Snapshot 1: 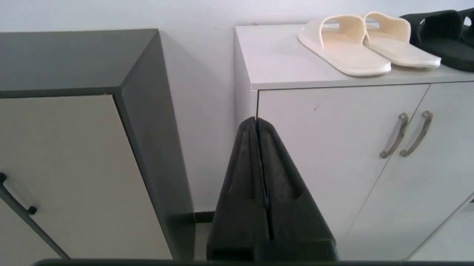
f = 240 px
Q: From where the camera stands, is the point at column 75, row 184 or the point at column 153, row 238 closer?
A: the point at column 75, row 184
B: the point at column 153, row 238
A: A
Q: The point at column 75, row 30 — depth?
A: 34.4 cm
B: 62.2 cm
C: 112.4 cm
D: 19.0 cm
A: A
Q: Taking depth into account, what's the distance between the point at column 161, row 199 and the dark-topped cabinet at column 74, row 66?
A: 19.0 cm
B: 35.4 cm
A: A
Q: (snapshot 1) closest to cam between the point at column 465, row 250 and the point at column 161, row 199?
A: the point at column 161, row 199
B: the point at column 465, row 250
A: A
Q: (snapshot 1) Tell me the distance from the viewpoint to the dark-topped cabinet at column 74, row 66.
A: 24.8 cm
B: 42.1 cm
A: A
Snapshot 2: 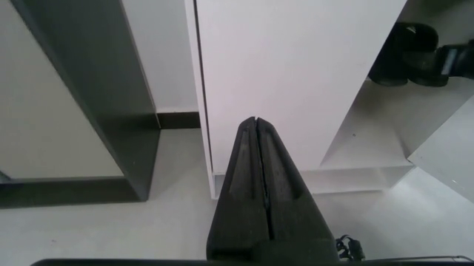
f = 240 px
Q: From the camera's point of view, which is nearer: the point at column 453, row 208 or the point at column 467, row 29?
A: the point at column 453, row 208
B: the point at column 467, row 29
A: B
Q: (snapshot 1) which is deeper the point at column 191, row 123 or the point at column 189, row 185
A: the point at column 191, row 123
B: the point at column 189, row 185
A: B
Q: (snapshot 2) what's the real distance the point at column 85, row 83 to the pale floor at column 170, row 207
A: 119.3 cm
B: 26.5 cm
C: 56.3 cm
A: B
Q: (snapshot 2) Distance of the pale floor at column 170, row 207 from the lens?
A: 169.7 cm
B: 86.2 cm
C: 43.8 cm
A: C
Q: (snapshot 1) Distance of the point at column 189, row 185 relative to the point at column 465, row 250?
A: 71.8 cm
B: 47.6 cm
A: A
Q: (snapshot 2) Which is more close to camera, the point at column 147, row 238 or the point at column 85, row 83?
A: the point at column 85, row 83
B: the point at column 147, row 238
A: A
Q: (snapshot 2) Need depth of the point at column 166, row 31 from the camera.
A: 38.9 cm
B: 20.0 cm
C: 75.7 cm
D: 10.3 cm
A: A
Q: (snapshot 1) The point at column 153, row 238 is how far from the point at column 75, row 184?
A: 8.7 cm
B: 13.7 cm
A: B
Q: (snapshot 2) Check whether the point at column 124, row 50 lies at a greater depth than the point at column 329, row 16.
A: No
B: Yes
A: B
